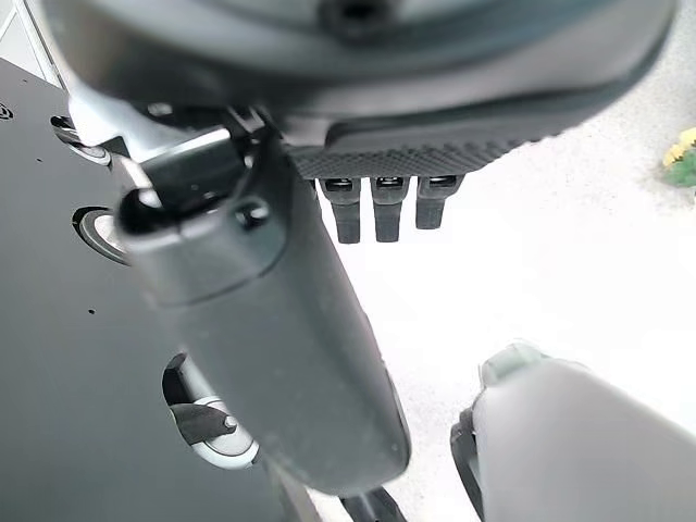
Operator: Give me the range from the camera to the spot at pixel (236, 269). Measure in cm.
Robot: 5.4 centimetres
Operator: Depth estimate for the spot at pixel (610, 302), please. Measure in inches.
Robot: 16.2 inches
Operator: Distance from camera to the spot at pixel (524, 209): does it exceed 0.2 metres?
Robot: Yes
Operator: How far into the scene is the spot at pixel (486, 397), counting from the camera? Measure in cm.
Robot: 18.4 centimetres
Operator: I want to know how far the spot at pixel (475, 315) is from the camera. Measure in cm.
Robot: 47.5 centimetres
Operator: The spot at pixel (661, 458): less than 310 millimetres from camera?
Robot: Yes
